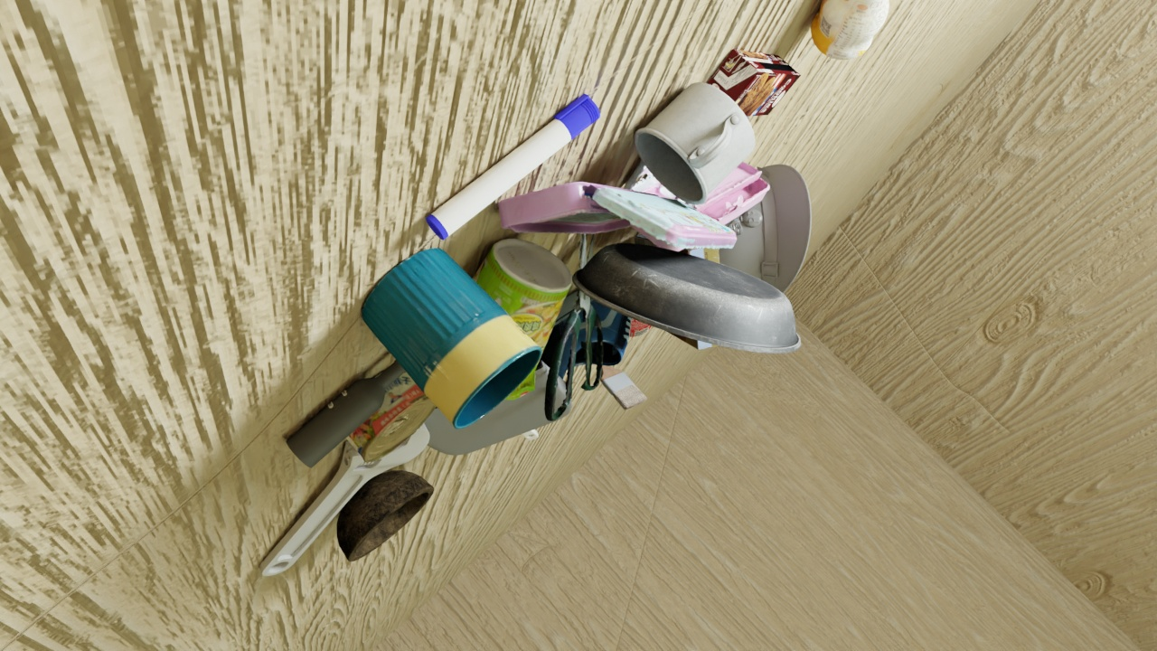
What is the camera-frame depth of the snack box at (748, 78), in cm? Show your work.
Edge pixels: (727, 54), (780, 99)
Actual size across the line of sight ~ 6.7 cm
Size in the image = sqrt((780 - 727)**2 + (99 - 54)**2) = 70 px
Focal length ~ 830 px
Depth = focal length * actual size / size in the image = 830 * 6.7 / 70 = 79.4 cm
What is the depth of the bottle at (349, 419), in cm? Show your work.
Edge pixels: (296, 456), (398, 364)
Actual size across the line of sight ~ 11.2 cm
Size in the image = sqrt((398 - 296)**2 + (456 - 364)**2) = 137 px
Depth = focal length * actual size / size in the image = 830 * 11.2 / 137 = 67.9 cm
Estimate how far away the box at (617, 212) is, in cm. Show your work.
Edge pixels: (498, 204), (734, 234)
Actual size across the line of sight ~ 19.4 cm
Size in the image = sqrt((734 - 498)**2 + (234 - 204)**2) = 238 px
Depth = focal length * actual size / size in the image = 830 * 19.4 / 238 = 67.7 cm
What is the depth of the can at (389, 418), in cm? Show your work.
Edge pixels: (357, 450), (420, 389)
Actual size across the line of sight ~ 7.8 cm
Size in the image = sqrt((420 - 357)**2 + (450 - 389)**2) = 88 px
Depth = focal length * actual size / size in the image = 830 * 7.8 / 88 = 73.6 cm
